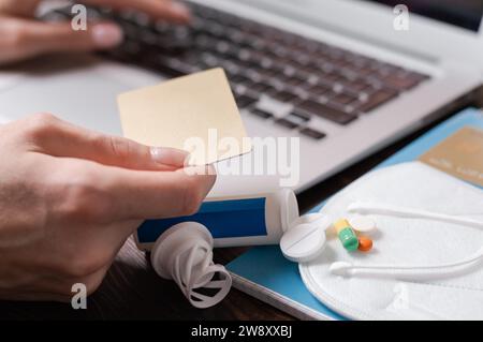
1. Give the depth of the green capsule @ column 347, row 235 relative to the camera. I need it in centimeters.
~42.7 centimeters
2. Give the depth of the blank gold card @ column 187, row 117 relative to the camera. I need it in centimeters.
~46.2 centimeters
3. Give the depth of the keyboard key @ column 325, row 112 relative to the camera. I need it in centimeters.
~54.0 centimeters
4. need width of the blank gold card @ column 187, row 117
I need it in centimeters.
~4.5 centimeters
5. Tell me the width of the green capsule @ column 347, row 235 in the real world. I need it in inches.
~0.3 inches
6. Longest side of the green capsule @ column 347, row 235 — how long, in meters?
~0.016 meters
